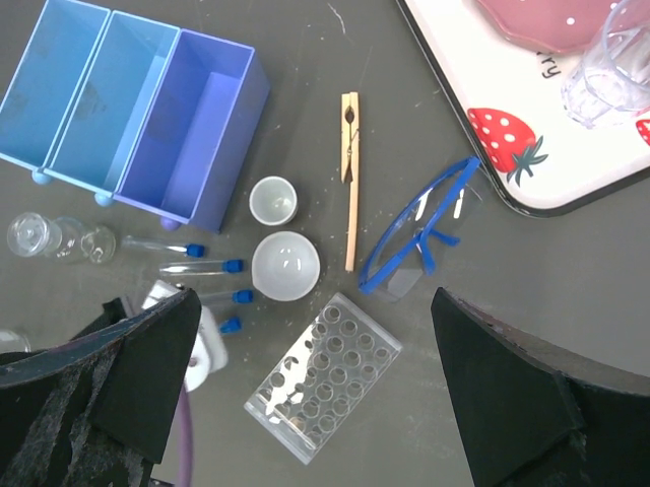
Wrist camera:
Relative to my fingers, the blue three-compartment plastic organiser @ (132, 109) is on my left.
Relative to my fingers, the white dish @ (285, 268) is on my left.
Relative to my fingers, the blue cap @ (229, 327) is on my left.
Counting only the direction the gripper points, the blue cap @ (229, 327) is ahead of the jaw tips by 0.111 m.
